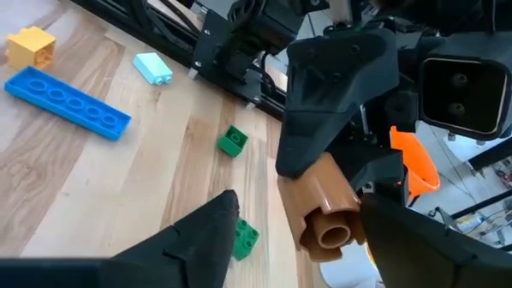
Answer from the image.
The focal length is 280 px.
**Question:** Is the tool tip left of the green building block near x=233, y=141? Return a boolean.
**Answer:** false

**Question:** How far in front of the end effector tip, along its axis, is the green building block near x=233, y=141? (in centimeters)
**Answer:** about 26.1 centimeters

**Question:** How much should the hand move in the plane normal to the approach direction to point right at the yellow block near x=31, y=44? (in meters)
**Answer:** 0.232 meters left, then 0.062 meters up

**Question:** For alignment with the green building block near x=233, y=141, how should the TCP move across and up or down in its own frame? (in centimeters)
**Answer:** 6.6 centimeters left, then 5.8 centimeters down

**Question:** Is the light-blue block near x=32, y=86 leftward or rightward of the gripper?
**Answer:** left

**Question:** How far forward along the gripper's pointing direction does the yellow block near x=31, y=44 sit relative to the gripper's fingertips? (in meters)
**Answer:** about 0.176 meters

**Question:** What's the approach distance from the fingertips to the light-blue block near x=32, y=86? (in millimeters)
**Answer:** about 167 millimeters

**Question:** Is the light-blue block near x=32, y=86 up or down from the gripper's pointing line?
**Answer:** up

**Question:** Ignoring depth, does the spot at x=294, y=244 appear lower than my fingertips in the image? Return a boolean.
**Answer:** true

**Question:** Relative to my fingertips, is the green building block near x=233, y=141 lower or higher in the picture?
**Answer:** higher

